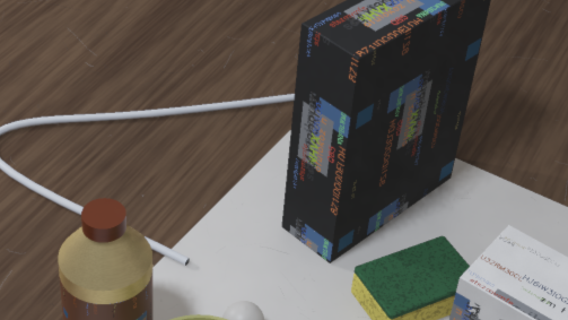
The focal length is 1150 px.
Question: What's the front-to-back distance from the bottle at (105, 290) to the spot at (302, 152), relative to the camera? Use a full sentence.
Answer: The depth offset of the spot at (302, 152) relative to the bottle at (105, 290) is 12.2 cm.

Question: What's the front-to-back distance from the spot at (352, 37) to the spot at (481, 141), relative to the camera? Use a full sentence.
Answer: The depth offset of the spot at (481, 141) relative to the spot at (352, 37) is 25.4 cm.

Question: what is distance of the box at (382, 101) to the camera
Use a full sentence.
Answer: The distance from the camera to the box at (382, 101) is 86.8 cm.

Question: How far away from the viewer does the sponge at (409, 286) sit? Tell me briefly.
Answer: The scene depth at the sponge at (409, 286) is 89.6 cm.

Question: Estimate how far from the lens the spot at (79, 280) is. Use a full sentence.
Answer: The spot at (79, 280) has a depth from the camera of 78.7 cm.

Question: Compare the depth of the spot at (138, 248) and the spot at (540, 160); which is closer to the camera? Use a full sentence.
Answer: Comparing how far the spot at (138, 248) and the spot at (540, 160) are from the camera, the nearer is the spot at (138, 248).

